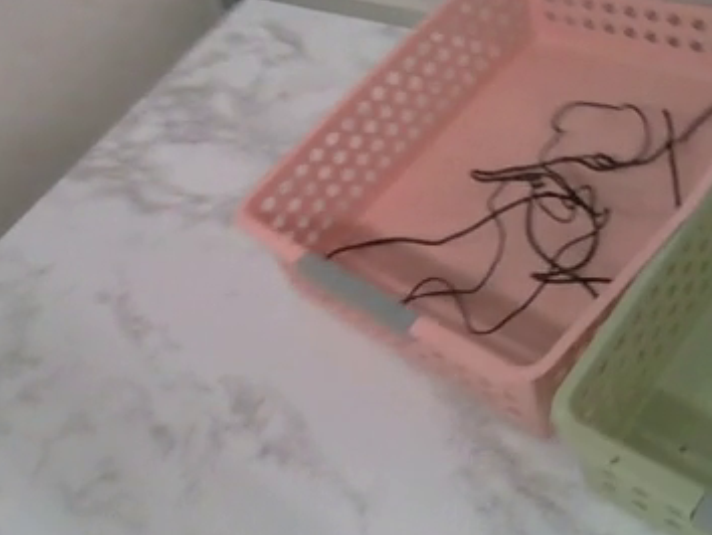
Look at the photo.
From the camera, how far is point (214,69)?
28.1 inches.

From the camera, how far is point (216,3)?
32.7 inches.

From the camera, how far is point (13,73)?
26.5 inches.

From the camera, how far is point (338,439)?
17.7 inches.

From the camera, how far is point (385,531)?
16.1 inches.

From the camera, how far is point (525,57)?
23.5 inches.

